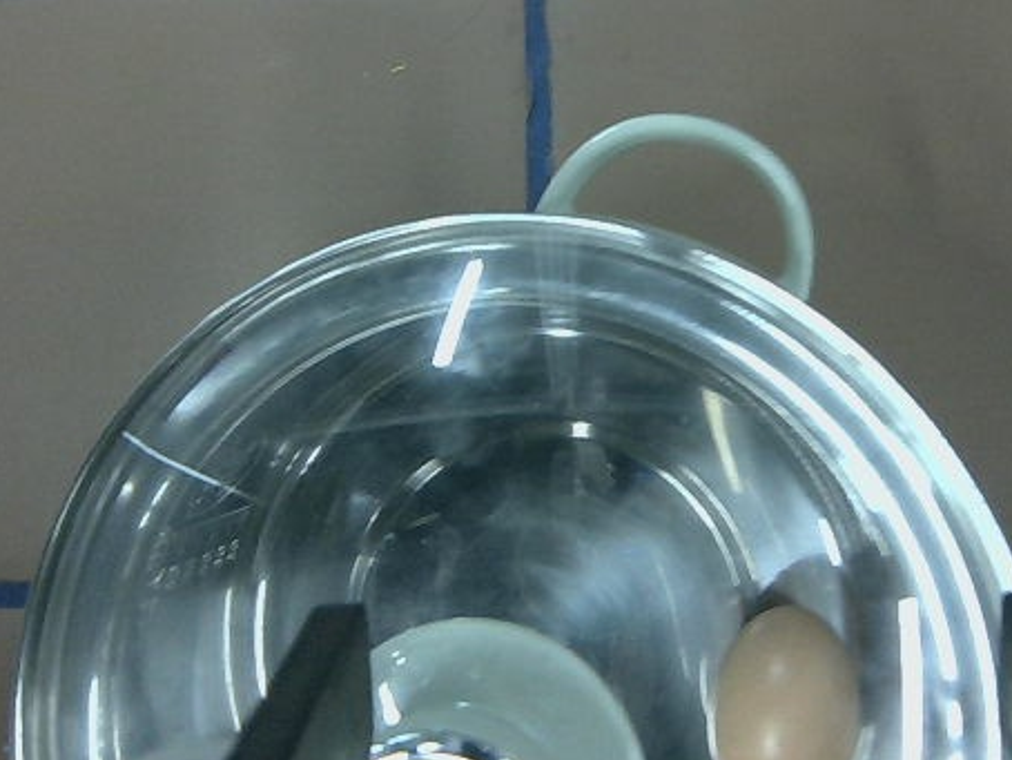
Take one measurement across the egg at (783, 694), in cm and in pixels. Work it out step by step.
Actual size ≈ 4.0 cm
Edges: (716, 694), (857, 694)
Size in pixels = 857 - 716 = 141 px
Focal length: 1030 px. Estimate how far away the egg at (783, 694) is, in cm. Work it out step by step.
Distance from the camera = focal length × actual size / size in pixels = 1030 × 4.0 / 141 = 29.2 cm
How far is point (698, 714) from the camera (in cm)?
32.5
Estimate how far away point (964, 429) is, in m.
0.36
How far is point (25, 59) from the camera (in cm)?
40.9
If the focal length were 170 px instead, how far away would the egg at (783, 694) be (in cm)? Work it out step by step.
Distance from the camera = focal length × actual size / size in pixels = 170 × 4.0 / 141 = 4.8 cm
